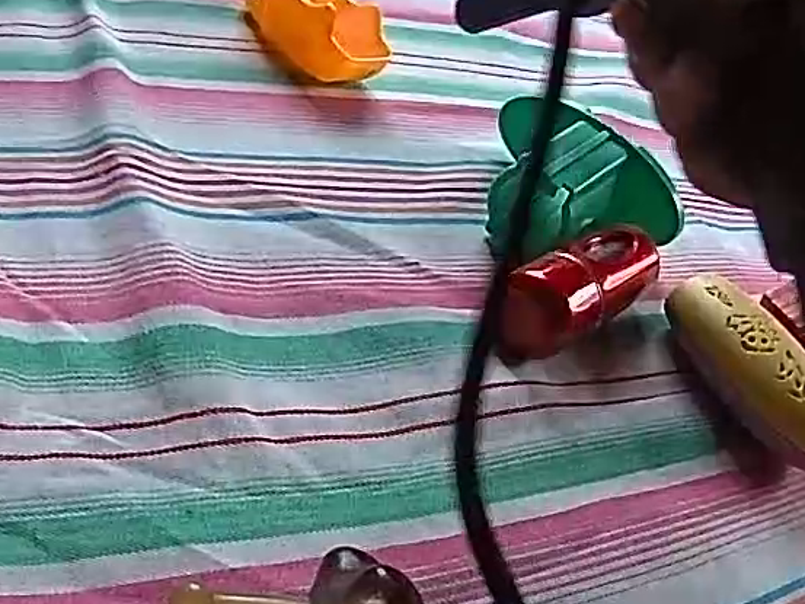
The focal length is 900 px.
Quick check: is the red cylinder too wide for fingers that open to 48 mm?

no

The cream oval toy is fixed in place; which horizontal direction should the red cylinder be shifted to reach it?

right

